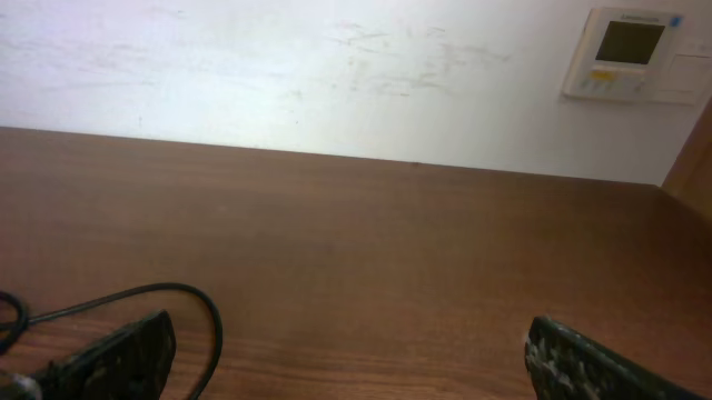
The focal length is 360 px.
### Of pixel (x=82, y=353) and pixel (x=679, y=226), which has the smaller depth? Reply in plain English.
I'd say pixel (x=82, y=353).

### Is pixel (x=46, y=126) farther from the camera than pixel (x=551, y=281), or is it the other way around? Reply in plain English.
I'd go with pixel (x=46, y=126).

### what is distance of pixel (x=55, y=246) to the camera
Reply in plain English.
About 14.4 inches.

